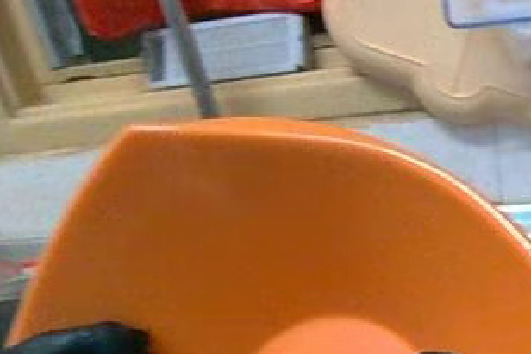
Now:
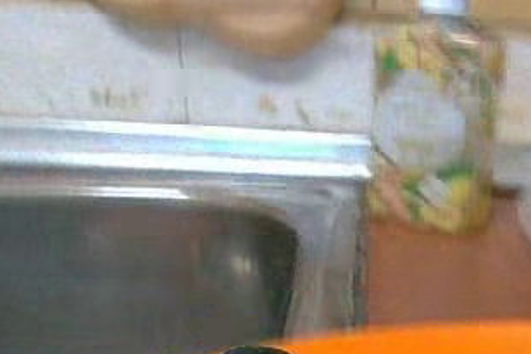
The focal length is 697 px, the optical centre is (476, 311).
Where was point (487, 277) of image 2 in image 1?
out of view
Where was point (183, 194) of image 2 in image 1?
hidden
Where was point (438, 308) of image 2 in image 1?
out of view
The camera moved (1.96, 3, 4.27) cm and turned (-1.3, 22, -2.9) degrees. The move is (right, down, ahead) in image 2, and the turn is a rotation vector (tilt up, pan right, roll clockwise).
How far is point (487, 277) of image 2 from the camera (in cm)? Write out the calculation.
In image 1: out of view, so can't triangulate
Depth ≈ 39.1 cm
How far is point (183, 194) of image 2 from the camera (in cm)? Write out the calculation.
In image 1: hidden, so can't triangulate
Depth ≈ 45.9 cm
